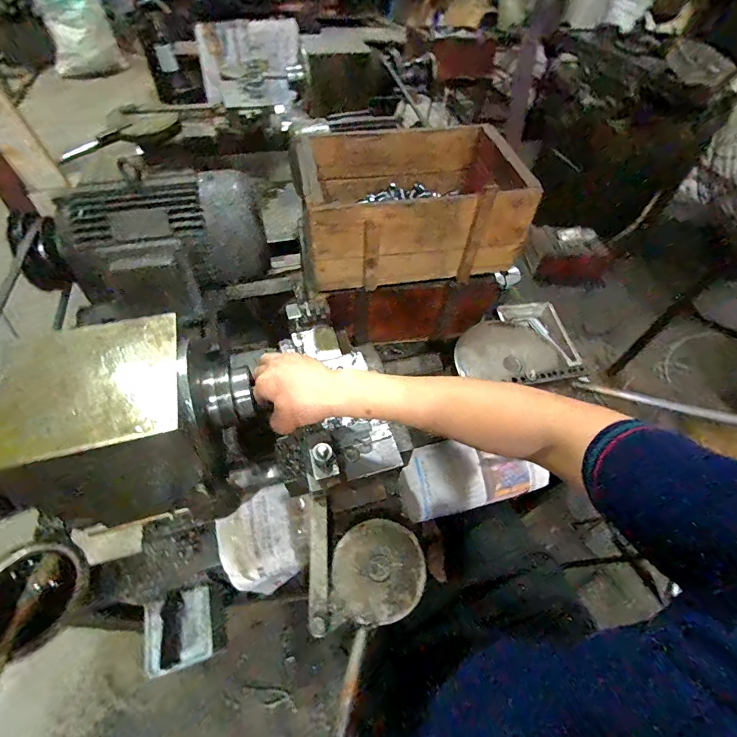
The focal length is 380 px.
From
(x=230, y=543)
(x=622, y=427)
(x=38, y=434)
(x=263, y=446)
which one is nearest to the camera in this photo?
(x=622, y=427)

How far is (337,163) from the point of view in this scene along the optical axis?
2.411 ft

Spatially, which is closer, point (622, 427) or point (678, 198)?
point (622, 427)

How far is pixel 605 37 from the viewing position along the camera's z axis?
71.21 inches

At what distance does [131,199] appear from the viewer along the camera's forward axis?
597 mm

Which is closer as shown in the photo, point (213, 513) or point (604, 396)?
point (213, 513)

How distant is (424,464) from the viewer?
2.063 ft

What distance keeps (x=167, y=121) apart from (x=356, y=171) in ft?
2.379

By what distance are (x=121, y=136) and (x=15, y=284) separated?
26.94 inches

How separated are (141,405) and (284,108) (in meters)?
1.208

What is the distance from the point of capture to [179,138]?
108.1 centimetres

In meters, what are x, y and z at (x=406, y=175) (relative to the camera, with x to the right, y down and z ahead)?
(0.074, -0.382, 0.758)

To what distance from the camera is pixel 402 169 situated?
2.463 feet

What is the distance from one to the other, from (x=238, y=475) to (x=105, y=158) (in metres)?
1.442

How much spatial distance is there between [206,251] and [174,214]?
69mm

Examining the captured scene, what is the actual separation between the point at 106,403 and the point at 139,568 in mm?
321

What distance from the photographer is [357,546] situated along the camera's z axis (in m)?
0.427

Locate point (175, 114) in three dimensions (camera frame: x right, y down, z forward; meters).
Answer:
(-0.560, -0.736, 1.113)

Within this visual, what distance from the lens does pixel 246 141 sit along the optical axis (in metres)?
1.074

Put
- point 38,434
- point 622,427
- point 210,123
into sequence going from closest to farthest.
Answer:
point 622,427 < point 38,434 < point 210,123

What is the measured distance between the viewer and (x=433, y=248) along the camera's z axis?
622 mm

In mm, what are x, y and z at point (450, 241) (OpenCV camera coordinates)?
(131, -204, 618)

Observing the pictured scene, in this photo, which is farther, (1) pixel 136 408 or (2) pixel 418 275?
(2) pixel 418 275
